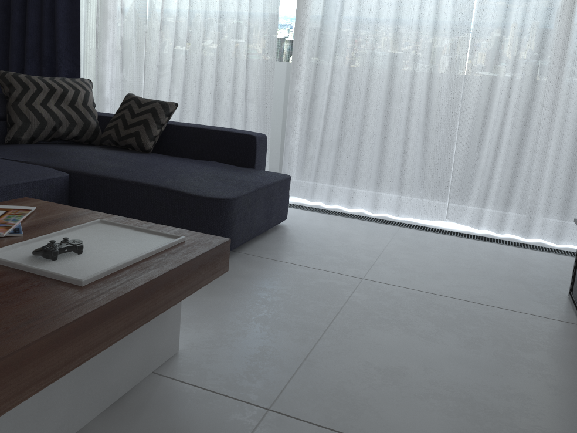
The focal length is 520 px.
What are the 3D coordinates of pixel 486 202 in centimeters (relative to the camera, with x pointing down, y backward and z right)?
(-9, -324, 124)

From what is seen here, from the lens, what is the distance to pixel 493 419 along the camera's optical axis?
139 cm

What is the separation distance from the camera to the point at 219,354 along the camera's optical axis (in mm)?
1580

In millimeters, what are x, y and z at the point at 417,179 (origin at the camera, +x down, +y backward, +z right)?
(-244, -3378, 842)

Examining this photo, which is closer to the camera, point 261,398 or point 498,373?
point 261,398

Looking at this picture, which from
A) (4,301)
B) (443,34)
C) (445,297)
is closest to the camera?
(4,301)

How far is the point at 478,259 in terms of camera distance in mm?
2736

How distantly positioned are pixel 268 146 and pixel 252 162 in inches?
26.5

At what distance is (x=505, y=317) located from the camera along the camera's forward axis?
80.0 inches

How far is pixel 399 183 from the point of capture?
3.41 m

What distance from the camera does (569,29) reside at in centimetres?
288

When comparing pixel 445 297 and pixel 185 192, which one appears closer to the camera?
pixel 445 297

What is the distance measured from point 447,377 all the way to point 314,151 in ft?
7.42

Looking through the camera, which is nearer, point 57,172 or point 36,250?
point 36,250

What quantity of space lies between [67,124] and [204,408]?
246 centimetres

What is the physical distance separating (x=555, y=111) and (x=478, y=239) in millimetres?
875

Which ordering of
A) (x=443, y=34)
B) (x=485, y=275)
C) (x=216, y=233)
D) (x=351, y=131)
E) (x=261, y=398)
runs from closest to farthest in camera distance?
(x=261, y=398) → (x=216, y=233) → (x=485, y=275) → (x=443, y=34) → (x=351, y=131)

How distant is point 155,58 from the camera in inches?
157

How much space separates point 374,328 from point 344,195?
184cm

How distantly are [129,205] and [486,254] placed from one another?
1.88 m

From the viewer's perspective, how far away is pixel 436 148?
3.31 meters

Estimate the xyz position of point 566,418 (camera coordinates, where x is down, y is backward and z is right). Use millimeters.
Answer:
(532, -1421, 735)

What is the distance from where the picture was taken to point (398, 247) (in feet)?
9.23
